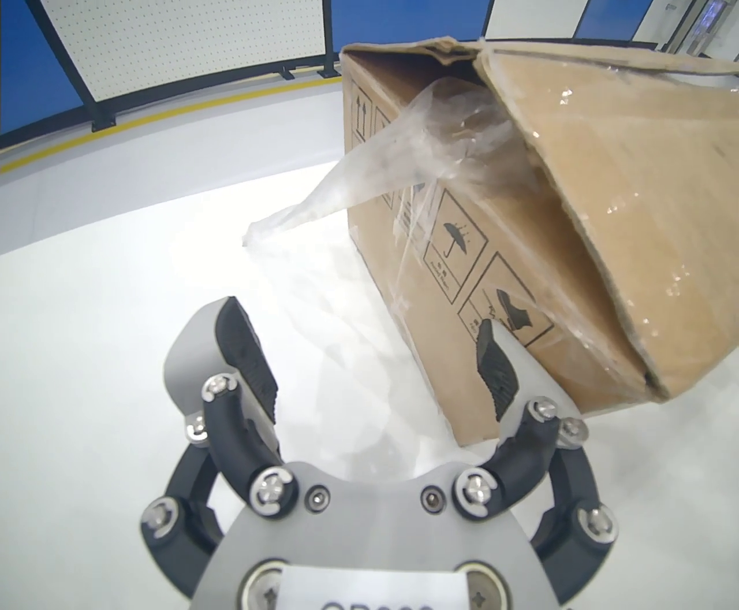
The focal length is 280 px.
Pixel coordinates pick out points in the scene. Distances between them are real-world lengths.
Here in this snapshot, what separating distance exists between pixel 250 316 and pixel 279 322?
2.9 centimetres

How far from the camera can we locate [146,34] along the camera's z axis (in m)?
1.307

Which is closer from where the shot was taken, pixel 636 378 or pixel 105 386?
pixel 636 378

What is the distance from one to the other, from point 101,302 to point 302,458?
24.3 centimetres

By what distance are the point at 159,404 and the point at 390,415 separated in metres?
0.181

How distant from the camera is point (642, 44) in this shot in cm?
298.0

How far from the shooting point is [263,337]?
0.791ft

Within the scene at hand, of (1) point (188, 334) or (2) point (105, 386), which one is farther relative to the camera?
(2) point (105, 386)

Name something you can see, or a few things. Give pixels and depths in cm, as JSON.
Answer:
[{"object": "box wall", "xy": [577, 203], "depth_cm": 8.3}]

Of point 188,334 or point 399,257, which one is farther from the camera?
point 399,257

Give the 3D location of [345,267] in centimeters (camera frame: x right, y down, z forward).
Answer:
(-3.2, -3.9, 28.6)

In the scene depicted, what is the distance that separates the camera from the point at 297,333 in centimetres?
24.5

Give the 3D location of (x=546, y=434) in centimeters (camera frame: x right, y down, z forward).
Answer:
(4.7, 3.6, 7.5)

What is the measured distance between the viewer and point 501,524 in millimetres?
56

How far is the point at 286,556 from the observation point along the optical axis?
2.08 inches

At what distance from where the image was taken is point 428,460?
0.653ft

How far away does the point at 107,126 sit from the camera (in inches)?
58.43

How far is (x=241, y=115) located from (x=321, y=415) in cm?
199.3
